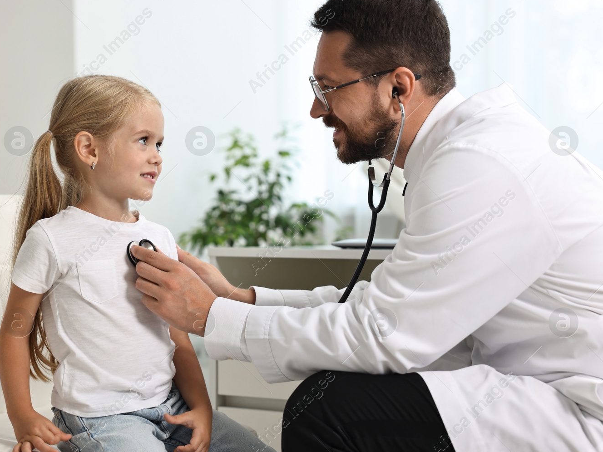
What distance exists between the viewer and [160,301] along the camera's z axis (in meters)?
0.84

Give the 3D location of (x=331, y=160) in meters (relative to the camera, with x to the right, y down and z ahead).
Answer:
(0.15, -0.32, 2.86)

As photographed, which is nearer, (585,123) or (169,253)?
(169,253)

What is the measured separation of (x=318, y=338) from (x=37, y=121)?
1.71 meters

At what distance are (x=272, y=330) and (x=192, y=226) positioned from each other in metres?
2.03

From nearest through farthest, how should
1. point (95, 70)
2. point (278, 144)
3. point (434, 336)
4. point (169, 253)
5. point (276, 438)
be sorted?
point (434, 336)
point (169, 253)
point (276, 438)
point (95, 70)
point (278, 144)

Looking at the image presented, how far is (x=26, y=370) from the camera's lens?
81 centimetres

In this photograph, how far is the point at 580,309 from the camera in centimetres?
85

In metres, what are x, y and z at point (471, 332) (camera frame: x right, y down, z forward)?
(0.24, 0.15, 0.82)

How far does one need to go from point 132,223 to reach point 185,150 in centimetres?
184

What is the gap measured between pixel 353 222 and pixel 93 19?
4.76 feet

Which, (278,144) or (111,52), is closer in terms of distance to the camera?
(111,52)

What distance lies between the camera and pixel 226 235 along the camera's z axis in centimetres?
251

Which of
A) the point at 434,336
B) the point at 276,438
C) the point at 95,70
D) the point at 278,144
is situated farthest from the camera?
the point at 278,144

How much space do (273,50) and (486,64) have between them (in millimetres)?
1117

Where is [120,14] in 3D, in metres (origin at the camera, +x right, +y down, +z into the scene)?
(-0.72, -0.84, 2.26)

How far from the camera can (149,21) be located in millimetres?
2424

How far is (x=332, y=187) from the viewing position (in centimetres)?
285

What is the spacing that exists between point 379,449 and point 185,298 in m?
0.36

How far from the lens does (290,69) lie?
2.97 m

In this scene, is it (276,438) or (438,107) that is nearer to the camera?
(438,107)

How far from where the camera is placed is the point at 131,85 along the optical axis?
0.92 m

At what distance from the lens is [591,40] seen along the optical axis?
7.31 ft
